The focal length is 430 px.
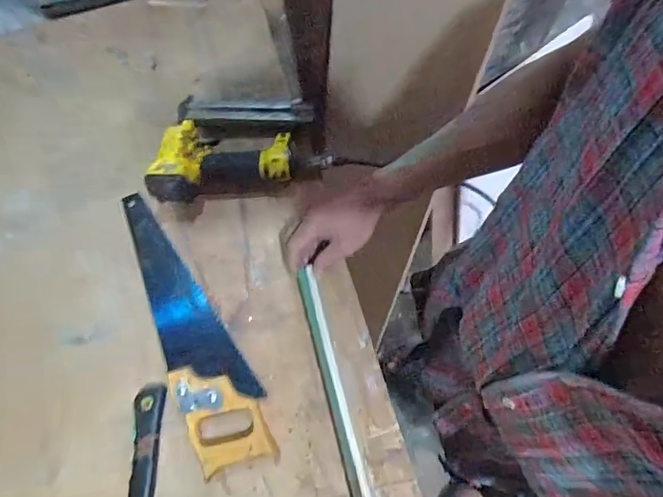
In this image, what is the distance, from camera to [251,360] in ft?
1.820

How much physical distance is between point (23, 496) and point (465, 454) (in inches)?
21.51

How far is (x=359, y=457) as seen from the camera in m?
0.522

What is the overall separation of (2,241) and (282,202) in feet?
1.261

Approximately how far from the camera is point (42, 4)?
1.620 meters

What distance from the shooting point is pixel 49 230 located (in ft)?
2.027

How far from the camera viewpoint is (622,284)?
7.88 inches

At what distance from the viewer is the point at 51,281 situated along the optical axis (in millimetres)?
610

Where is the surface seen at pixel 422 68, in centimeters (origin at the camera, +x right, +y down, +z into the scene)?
(13.3, -26.5, 63.3)

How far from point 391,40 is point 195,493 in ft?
2.136

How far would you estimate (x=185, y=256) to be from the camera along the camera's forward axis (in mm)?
611

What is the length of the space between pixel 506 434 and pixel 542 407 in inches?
2.92

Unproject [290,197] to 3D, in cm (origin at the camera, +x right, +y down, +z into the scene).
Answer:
(-5.9, -7.4, 62.4)

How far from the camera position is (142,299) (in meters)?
0.630

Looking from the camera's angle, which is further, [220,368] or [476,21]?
[476,21]

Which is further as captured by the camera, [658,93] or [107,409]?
[107,409]

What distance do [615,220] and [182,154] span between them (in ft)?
1.816

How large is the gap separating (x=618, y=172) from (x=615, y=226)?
0.089ft

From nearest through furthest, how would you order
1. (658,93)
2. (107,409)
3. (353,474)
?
(658,93) < (353,474) < (107,409)

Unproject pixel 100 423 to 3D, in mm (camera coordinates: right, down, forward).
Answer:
(-305, 231, 570)

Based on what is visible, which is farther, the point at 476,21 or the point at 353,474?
the point at 476,21

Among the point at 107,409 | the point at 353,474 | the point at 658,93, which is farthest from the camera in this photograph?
the point at 107,409

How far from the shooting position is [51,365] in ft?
1.933
